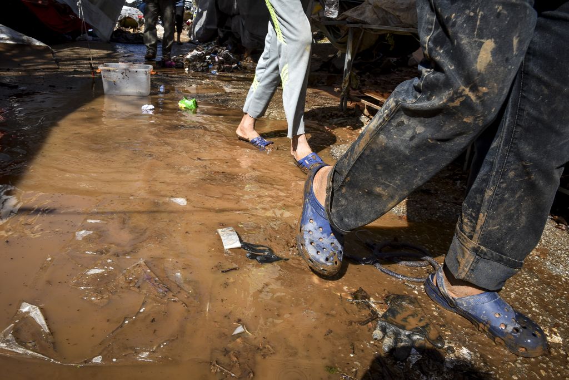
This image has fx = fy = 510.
What size is the blue croc sandal at pixel <492, 317> along its longest edge? No need to be exact. Answer in a sentence. Taking its longest dimension, the blue croc sandal at pixel <492, 317> measures about 0.31m.
Can you tell me whether the blue croc sandal at pixel <492, 317> or the rope on ground at pixel <395, 257> is closer to the camera? Answer in a sentence. Of the rope on ground at pixel <395, 257> and the blue croc sandal at pixel <492, 317>, the one nearer the lens is the blue croc sandal.
